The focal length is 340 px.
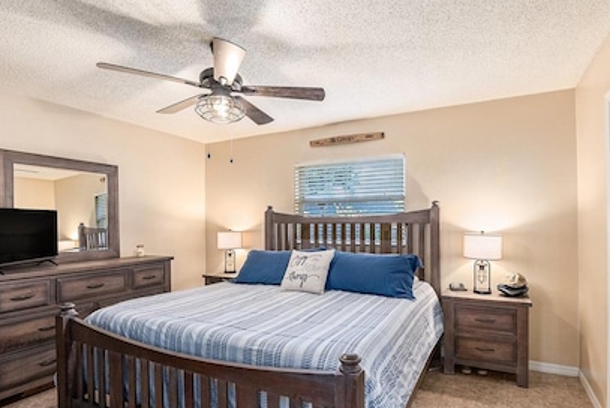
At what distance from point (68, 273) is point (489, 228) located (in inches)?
153

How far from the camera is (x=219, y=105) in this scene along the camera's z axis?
233 centimetres

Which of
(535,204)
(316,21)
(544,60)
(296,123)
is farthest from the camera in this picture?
(296,123)

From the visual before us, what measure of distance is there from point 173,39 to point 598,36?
9.14 feet

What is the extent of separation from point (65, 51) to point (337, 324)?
262cm

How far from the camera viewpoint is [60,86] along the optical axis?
10.5 ft

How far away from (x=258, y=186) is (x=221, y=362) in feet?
10.7

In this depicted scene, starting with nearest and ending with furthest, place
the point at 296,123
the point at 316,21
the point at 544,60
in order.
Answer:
the point at 316,21, the point at 544,60, the point at 296,123

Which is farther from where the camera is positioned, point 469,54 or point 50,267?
point 50,267

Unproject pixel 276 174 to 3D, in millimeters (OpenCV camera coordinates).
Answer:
(-351, -349, 4586)

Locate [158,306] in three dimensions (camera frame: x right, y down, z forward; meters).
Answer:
(-1.00, 0.72, 2.37)

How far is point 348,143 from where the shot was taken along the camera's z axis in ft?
13.4

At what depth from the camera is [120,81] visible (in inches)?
122

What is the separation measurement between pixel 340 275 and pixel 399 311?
0.84 meters

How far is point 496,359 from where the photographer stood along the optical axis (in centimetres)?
277

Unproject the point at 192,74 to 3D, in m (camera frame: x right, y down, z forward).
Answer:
(-0.88, -1.01, 2.89)

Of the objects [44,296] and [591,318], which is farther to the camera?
[44,296]

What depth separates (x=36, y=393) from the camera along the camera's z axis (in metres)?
2.86

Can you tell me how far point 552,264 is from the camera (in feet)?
9.83

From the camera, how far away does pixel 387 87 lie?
313 centimetres

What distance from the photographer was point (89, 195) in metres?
3.78

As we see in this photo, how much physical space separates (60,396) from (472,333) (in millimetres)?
3166

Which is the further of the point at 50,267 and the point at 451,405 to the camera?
the point at 50,267
